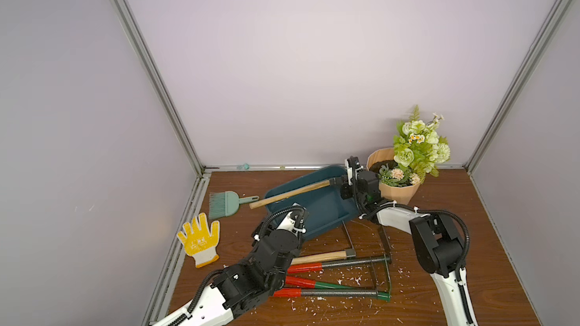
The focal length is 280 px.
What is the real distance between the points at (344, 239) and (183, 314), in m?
0.626
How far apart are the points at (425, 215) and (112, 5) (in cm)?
98.0
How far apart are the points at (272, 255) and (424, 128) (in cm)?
63.9
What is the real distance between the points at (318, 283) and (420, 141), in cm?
54.3
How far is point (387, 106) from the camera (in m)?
1.025
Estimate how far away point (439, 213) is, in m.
0.652
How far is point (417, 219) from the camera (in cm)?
64.6
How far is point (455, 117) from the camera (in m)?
1.070
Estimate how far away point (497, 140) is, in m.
1.100
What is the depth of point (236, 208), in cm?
110.2
